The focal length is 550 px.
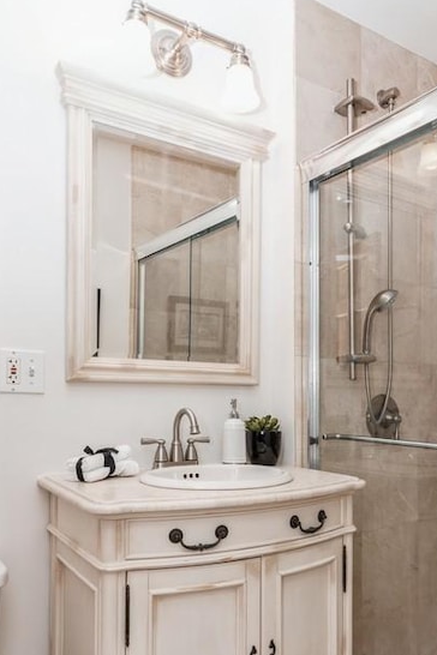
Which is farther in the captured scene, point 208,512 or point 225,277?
point 225,277

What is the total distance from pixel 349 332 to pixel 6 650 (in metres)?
1.39

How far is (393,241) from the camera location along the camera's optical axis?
5.96 ft

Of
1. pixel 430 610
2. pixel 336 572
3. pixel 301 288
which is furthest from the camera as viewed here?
pixel 301 288

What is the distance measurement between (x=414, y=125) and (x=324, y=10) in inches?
30.8

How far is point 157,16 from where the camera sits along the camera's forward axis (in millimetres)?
1713

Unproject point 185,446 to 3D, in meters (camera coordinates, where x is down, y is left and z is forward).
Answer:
(0.36, 0.10, 1.62)

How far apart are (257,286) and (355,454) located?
0.64 metres

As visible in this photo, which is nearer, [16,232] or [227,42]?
[16,232]

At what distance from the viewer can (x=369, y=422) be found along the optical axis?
1.74m

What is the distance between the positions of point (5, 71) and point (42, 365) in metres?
0.76

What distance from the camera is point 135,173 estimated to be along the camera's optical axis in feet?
5.62

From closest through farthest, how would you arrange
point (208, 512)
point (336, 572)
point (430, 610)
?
point (208, 512) → point (336, 572) → point (430, 610)

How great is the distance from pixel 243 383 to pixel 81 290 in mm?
592

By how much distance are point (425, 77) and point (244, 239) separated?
1.23 meters

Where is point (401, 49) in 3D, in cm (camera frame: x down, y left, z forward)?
(-109, -74, 239)

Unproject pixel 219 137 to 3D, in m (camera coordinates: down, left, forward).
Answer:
(-0.59, 0.00, 1.86)

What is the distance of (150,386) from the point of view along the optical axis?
164 centimetres

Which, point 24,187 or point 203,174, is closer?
point 24,187

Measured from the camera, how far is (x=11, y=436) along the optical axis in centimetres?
141

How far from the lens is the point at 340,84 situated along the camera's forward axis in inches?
85.0

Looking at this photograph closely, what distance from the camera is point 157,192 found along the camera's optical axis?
1.74 metres

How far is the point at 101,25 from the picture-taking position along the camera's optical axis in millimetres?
1716
